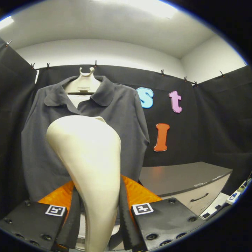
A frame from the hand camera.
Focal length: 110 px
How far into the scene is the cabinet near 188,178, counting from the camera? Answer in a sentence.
The cabinet near 188,178 sits 43.4 centimetres from the camera.

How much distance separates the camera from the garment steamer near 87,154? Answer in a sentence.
Along the camera's viewing axis, the garment steamer near 87,154 is 10.1 centimetres out.

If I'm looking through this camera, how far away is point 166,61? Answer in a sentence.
Point 166,61 is at a depth of 197.0 centimetres.

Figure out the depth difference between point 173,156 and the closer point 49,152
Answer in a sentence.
Seen from the camera, point 173,156 lies further off than point 49,152 by about 91.7 centimetres.

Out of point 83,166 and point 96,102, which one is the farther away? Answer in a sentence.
Ranking point 83,166 and point 96,102 by depth, the farther comes out as point 96,102.

